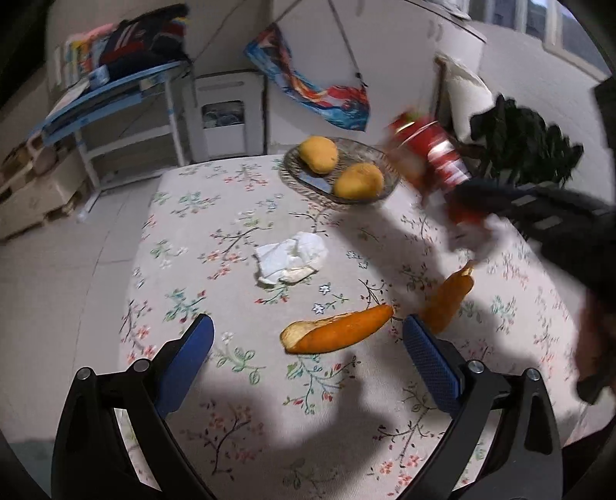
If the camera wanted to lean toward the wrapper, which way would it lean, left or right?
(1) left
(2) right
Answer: 2
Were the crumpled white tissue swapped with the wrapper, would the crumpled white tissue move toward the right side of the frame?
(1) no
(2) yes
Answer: 2
